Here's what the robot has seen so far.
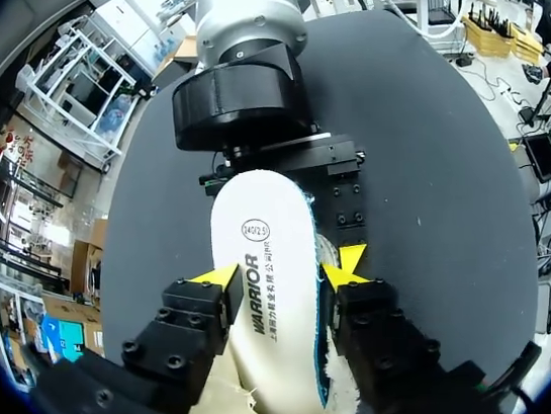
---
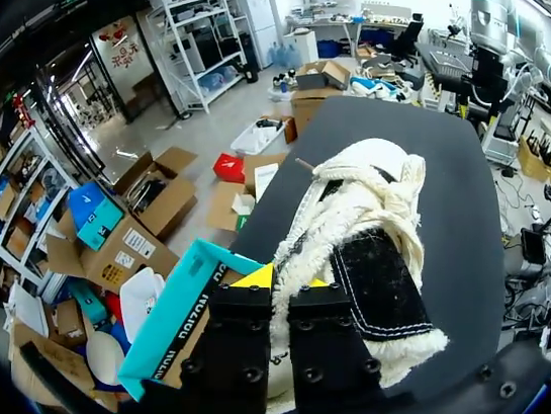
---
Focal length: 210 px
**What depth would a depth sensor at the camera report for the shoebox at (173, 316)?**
32.8 cm

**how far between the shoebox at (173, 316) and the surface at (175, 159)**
156.8 cm

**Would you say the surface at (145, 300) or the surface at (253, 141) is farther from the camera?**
the surface at (253, 141)

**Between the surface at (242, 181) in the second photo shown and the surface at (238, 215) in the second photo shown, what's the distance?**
49.2 cm

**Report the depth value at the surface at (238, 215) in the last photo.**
104.5 cm

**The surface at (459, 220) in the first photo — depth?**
13.6 cm

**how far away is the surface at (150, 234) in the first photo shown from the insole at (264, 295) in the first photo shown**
25.9 cm

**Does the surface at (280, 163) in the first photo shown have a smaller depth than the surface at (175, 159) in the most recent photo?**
yes

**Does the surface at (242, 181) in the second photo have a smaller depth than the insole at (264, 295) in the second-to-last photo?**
no

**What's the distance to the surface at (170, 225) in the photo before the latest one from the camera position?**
27.0 cm

